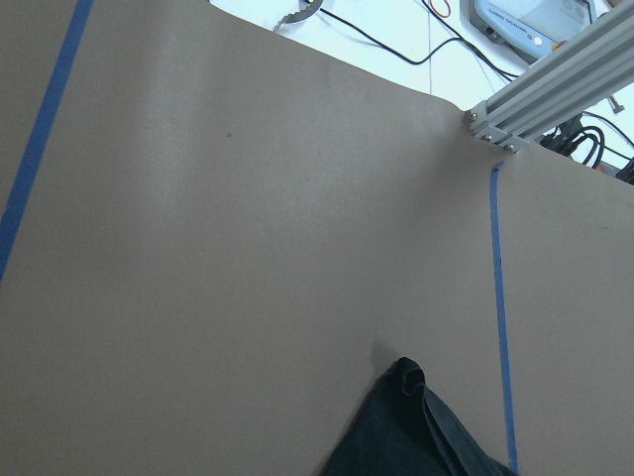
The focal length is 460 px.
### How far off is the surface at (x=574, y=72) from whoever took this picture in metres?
It's about 0.388 meters away.

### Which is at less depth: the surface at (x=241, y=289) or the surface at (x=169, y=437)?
The surface at (x=169, y=437), I think.

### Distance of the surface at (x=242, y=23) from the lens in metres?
Close to 0.394 meters.

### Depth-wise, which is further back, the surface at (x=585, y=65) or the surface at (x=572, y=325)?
The surface at (x=572, y=325), I'd say.

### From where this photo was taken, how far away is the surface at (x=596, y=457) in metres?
That's 0.430 meters.

